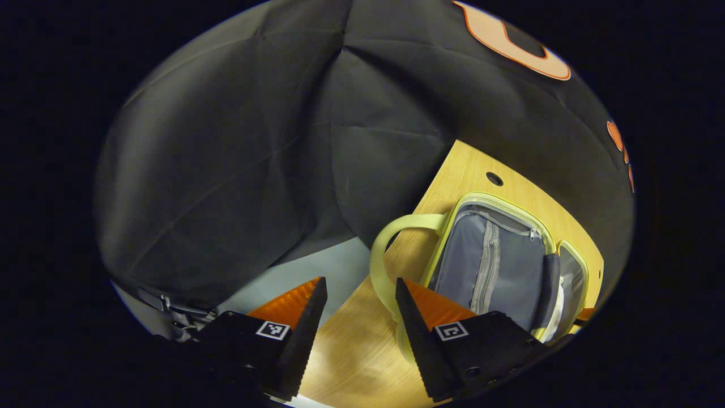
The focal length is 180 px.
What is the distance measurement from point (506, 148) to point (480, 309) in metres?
0.516

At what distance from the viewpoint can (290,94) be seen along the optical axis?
0.355 meters

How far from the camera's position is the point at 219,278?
1.852 ft

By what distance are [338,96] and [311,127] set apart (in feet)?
0.466

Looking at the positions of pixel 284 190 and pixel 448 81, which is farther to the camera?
pixel 284 190

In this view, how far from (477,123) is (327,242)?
3.124 ft

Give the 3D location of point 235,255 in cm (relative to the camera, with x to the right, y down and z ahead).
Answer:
(-50.4, 21.6, 56.9)

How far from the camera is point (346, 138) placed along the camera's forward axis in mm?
572

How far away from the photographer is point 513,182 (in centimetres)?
39.9

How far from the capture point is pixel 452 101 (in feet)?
1.283

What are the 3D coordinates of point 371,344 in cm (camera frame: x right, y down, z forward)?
(1.0, 16.5, 14.1)

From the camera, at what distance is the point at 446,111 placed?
0.439 m

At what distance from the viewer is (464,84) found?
12.45 inches

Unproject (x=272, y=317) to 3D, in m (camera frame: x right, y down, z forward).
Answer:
(-0.051, 0.070, 0.075)

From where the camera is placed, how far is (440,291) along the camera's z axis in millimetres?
172

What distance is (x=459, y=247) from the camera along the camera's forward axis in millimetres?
217

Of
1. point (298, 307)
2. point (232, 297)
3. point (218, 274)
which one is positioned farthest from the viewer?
point (232, 297)

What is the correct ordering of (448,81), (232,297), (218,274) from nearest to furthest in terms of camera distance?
1. (448,81)
2. (218,274)
3. (232,297)

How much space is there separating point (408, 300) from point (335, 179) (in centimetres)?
63.5

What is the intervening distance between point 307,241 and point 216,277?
0.527m

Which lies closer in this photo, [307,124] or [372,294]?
[372,294]

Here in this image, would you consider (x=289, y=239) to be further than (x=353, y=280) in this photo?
No

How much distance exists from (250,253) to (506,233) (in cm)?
83.2
